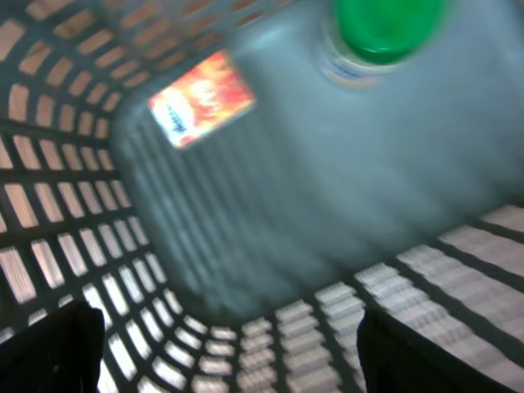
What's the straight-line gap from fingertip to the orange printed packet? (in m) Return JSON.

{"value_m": 0.229}

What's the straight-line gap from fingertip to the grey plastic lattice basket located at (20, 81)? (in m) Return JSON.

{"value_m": 0.199}

